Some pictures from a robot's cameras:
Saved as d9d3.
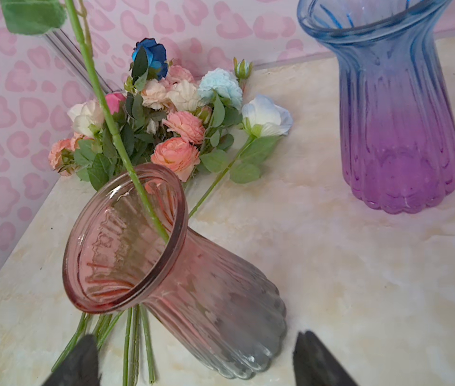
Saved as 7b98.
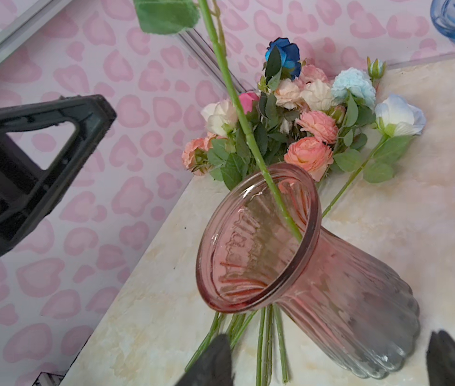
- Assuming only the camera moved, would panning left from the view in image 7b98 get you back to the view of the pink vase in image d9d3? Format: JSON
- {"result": "no"}
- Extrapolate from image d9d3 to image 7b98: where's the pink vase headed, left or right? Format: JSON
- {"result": "right"}
